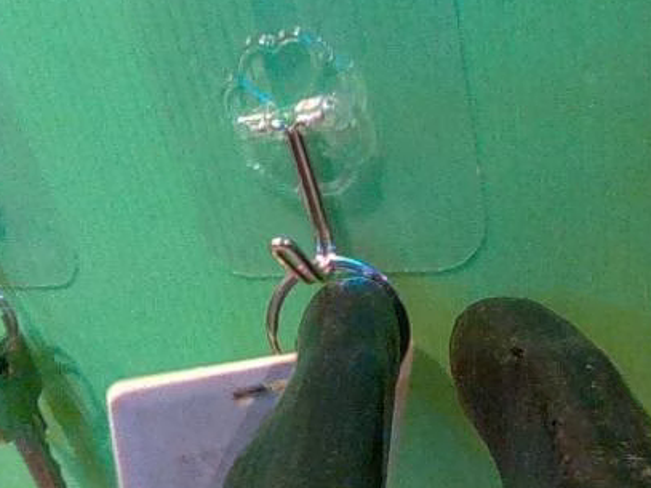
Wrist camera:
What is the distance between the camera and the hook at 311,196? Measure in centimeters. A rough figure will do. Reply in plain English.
Depth: 11 cm.

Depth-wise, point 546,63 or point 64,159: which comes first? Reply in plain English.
Point 546,63, I think.

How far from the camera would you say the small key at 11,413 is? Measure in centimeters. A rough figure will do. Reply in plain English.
Somewhere near 17 cm.

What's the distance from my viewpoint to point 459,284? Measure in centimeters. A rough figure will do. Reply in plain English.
11 cm, roughly.

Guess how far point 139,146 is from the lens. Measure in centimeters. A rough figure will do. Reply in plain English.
13 cm from the camera.

